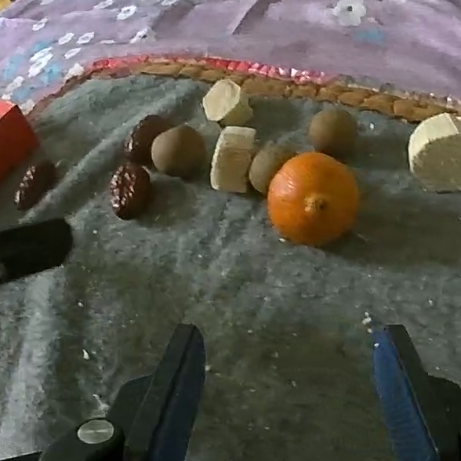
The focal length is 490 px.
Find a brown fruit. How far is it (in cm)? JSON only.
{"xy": [179, 150], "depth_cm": 21.4}
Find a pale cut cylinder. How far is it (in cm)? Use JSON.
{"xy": [444, 150], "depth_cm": 18.0}
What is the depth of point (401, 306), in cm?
16.5
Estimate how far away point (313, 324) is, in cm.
16.7
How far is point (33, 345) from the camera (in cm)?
17.8
